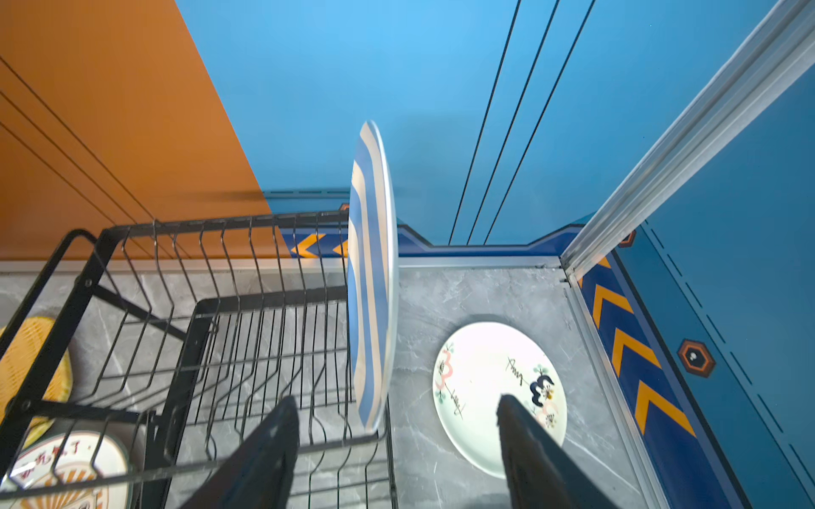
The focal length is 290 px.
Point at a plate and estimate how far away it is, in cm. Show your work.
Pixel: (490, 363)
Edge pixels: (443, 426), (551, 363)
Apparent size = sqrt((551 - 443)^2 + (426 - 363)^2) = 125 px
Real size ≈ 19.7 cm
Distance = focal length * real size / apparent size = 290 * 19.7 / 125 = 45.7 cm
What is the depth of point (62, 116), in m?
0.344
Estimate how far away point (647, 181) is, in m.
0.424
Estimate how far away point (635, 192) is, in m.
0.445
